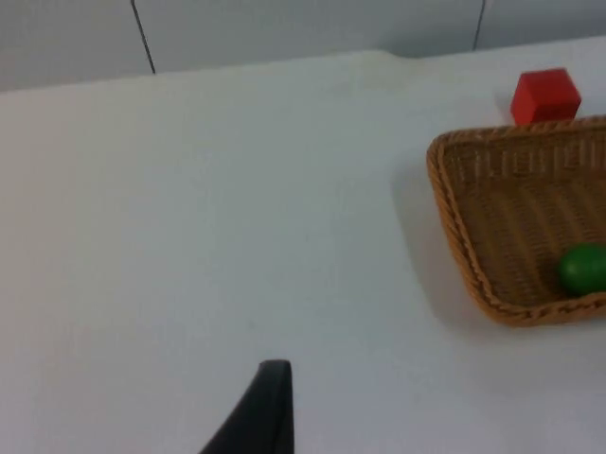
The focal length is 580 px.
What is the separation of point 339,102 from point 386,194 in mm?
149

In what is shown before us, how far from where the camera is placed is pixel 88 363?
481 millimetres

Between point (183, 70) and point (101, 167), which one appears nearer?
point (101, 167)

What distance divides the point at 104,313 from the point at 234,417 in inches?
17.81

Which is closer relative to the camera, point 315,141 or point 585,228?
point 585,228

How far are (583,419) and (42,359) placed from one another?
0.432 m

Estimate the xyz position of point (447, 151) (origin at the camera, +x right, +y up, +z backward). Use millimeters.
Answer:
(129, 79, -533)

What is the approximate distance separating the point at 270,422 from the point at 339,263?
44.9 cm

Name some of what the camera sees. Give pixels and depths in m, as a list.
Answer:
- green ball [581,268]: 0.469 m
- basket [445,200]: 0.497 m

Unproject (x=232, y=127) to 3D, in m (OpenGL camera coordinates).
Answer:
(-0.083, 0.124, -0.651)

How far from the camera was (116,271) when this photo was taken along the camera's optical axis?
53.6cm

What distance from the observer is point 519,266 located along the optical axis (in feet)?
1.683

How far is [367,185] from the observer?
1.942ft

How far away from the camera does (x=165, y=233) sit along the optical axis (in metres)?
0.563

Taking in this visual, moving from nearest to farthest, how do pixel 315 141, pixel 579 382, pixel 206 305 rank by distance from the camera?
pixel 579 382, pixel 206 305, pixel 315 141

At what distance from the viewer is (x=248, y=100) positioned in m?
0.679

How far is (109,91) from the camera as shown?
2.282 ft

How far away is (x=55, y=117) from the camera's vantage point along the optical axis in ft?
2.193
